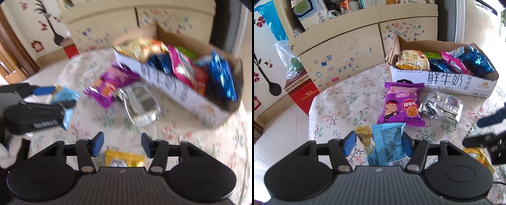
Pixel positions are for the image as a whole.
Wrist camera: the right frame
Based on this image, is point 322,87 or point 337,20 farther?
point 322,87

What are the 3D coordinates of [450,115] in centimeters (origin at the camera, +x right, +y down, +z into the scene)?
(13.6, 1.7, 19.1)

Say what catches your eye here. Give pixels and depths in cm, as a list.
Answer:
- light-blue snack packet (386, 145): 13.3 cm

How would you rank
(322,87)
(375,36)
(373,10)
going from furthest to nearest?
1. (322,87)
2. (375,36)
3. (373,10)

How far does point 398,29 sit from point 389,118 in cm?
30.7

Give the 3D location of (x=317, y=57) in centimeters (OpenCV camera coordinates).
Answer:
(-18.6, -14.7, 30.2)

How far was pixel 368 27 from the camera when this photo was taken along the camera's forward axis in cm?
29.8

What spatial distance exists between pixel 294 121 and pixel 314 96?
1.185 ft

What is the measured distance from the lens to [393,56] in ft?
0.874

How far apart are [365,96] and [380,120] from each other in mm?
100

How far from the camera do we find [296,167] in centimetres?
5.1

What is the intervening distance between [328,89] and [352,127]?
0.184 metres

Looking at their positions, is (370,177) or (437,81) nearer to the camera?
(370,177)

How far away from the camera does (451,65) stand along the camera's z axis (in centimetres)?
21.9

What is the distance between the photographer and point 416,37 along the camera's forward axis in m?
0.375

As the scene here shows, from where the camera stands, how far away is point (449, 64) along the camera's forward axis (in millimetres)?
223

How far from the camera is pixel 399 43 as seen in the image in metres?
0.368

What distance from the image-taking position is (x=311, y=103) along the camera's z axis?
1.939ft
